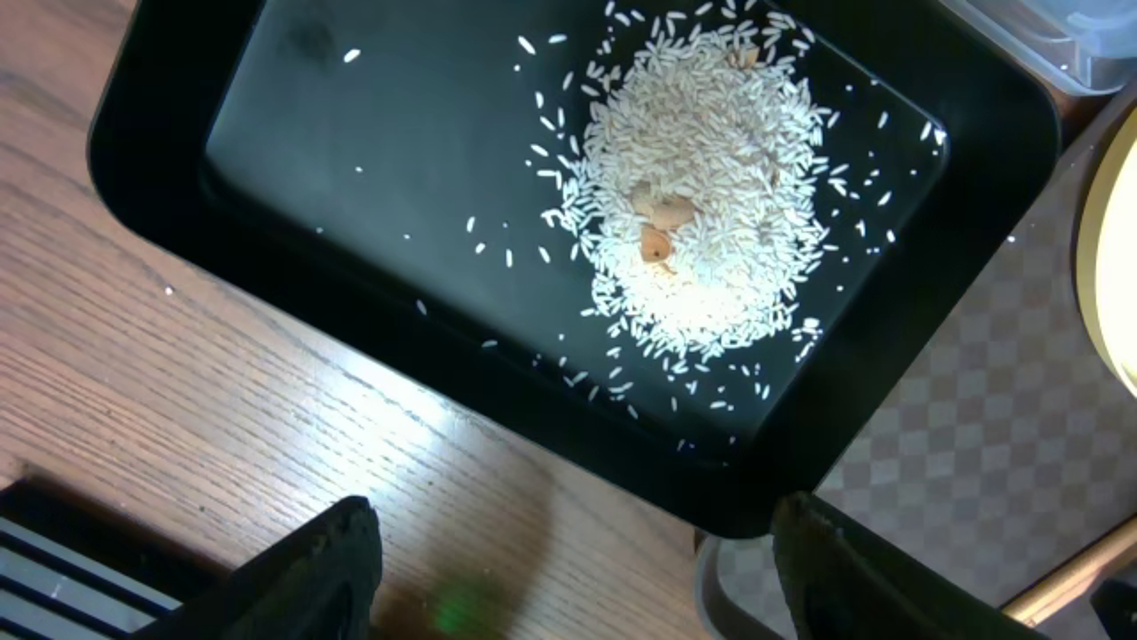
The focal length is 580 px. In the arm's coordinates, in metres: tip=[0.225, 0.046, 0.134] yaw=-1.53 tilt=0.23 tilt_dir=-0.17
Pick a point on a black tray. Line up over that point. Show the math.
Black tray: pixel (231, 143)
Going straight down, the gripper lands at: (554, 322)
Offset right in the picture ≈ -0.119 m
Offset up in the picture ≈ 0.069 m
Picture right, in the arm's axes = (cos(yaw), sin(yaw)) = (cos(-1.53), sin(-1.53)) = (0.041, -0.999)
Picture up, in the arm's axes = (-sin(yaw), cos(yaw)) = (0.999, 0.041)
Move = offset right · picture right + offset up · picture up = -0.119 · (0.041, -0.999) + 0.069 · (0.999, 0.041) = (0.064, 0.122) m
New position = tip + move = (0.225, 0.046) + (0.064, 0.122) = (0.289, 0.168) m
Distance to move = √(0.064² + 0.122²) = 0.138 m
Lined up before the move (within 0.02 m)? 0.138 ≥ 0.02, so no
